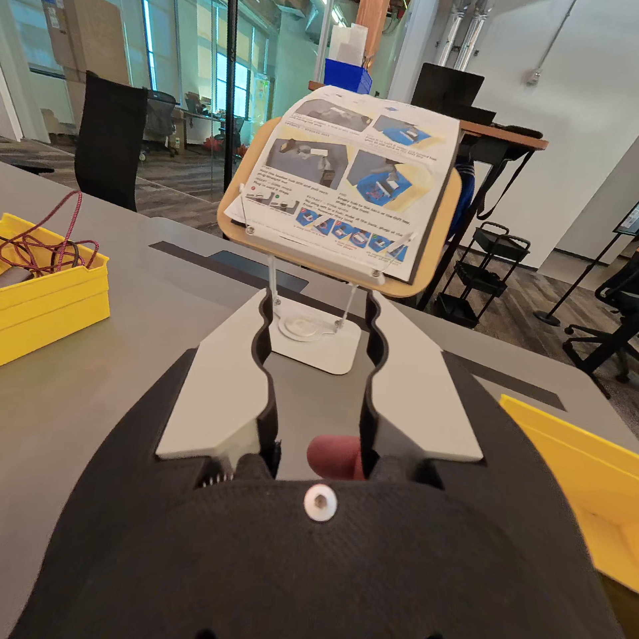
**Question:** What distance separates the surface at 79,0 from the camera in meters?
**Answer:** 2.83

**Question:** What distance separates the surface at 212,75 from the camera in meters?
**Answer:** 4.93

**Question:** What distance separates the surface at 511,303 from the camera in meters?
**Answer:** 2.86

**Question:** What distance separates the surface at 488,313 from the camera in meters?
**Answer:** 2.53

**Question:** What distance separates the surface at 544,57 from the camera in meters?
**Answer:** 3.07

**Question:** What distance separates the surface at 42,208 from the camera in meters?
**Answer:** 0.70

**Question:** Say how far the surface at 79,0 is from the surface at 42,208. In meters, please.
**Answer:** 4.15

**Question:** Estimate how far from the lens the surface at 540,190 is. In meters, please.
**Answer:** 3.61

